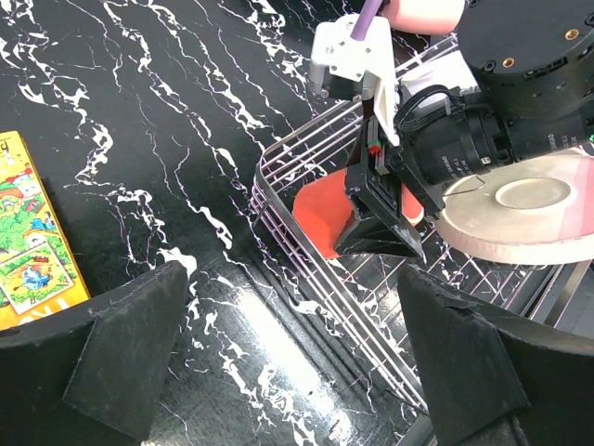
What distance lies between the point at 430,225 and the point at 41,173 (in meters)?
0.447

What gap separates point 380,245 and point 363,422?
0.669ft

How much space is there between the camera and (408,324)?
138 mm

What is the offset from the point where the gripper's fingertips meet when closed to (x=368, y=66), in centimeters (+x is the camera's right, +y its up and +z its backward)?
(4.0, 10.5, -4.4)

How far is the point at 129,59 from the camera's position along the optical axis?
397mm

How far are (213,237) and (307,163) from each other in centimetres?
14.9

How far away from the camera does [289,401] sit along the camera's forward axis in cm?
35.6

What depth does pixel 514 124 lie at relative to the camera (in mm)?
210

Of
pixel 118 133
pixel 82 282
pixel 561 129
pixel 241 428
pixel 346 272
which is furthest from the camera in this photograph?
pixel 346 272

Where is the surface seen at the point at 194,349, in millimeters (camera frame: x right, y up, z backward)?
(-98, -116, -339)

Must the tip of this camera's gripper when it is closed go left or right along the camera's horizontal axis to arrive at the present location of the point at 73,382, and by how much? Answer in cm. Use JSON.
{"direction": "left", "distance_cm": 4.4}

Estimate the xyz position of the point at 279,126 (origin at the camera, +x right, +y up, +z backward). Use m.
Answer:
(-0.023, 0.122, -0.442)

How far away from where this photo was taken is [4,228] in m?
0.263

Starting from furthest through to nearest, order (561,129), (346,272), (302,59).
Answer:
(302,59), (346,272), (561,129)

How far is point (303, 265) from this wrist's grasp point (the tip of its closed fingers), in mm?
240

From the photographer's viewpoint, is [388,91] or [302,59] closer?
[388,91]

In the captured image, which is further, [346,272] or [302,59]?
[302,59]

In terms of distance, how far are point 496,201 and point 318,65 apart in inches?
11.74

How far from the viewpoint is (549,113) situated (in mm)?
179

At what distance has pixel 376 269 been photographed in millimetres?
435

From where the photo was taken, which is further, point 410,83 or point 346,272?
point 346,272

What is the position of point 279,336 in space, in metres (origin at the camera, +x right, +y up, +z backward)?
(-0.019, -0.113, -0.371)

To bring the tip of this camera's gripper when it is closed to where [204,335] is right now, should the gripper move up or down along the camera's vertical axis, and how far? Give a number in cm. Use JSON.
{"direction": "down", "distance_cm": 8.5}

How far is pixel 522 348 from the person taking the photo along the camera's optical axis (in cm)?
7.0

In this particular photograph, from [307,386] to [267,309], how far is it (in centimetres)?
8.7

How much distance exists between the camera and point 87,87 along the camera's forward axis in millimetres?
371

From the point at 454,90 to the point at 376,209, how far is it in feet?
0.329
